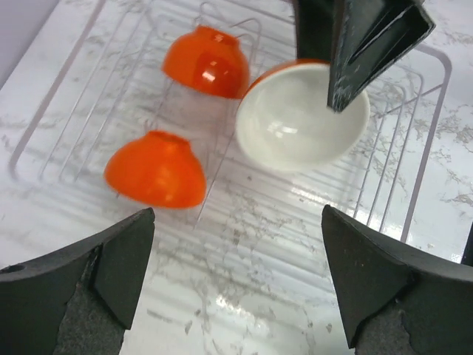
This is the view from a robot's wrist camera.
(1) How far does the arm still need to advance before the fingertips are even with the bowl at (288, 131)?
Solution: Around 13.1 cm forward.
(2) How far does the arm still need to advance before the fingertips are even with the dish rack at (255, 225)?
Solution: Around 12.3 cm forward.
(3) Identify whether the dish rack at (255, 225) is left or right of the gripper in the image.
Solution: Right, judging by the image.
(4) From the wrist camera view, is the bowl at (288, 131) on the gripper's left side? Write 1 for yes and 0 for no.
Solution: 0
